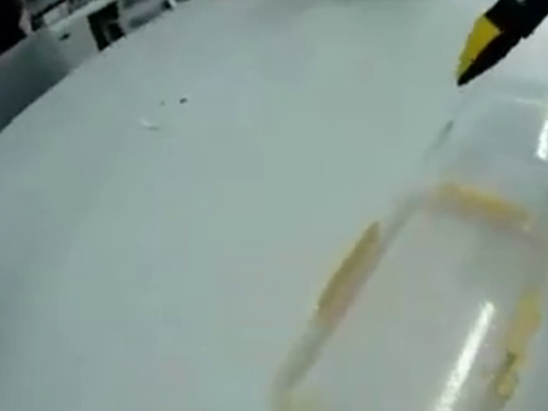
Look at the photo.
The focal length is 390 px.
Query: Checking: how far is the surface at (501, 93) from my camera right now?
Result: 330 millimeters, roughly.
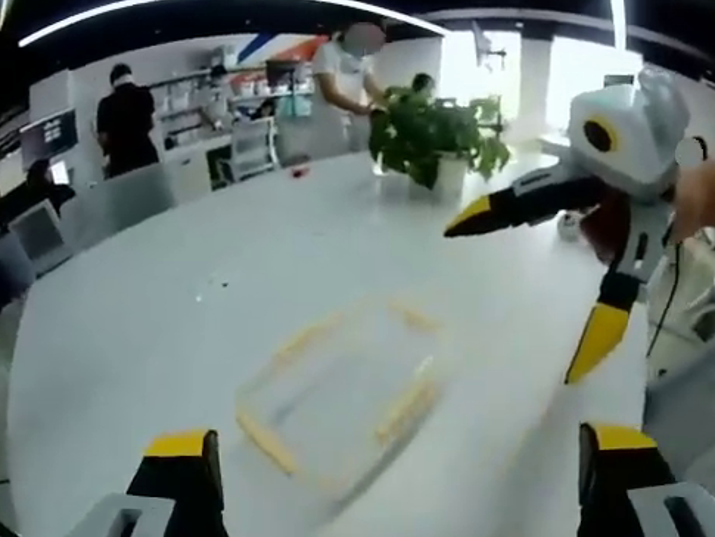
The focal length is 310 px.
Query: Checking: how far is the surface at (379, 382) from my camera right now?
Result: 307 millimeters, roughly.
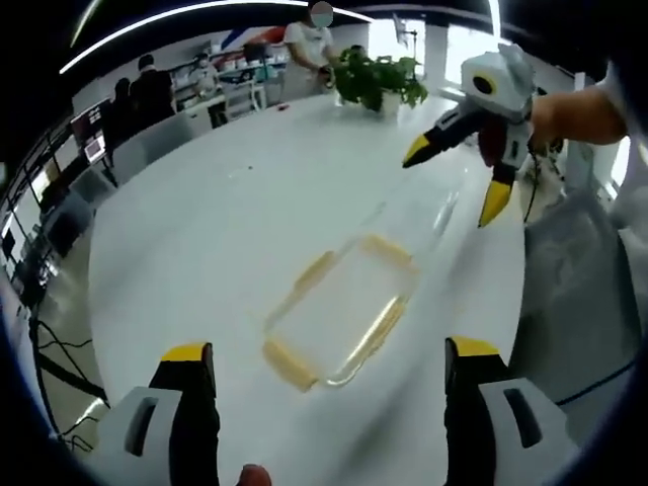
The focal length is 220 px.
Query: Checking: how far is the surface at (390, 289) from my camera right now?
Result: 244 millimeters, roughly.
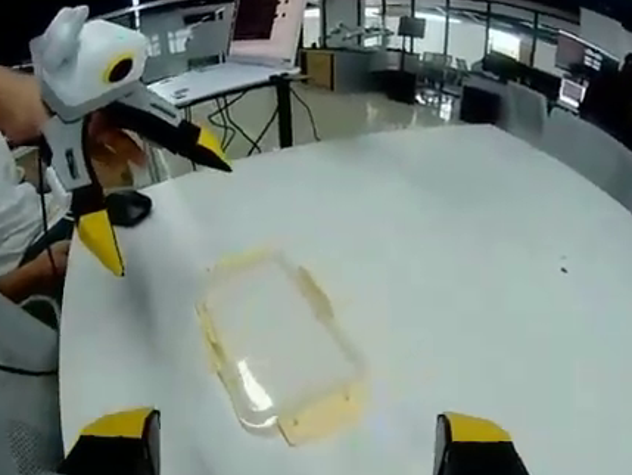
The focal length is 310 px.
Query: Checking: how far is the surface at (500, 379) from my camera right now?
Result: 212 millimeters, roughly.
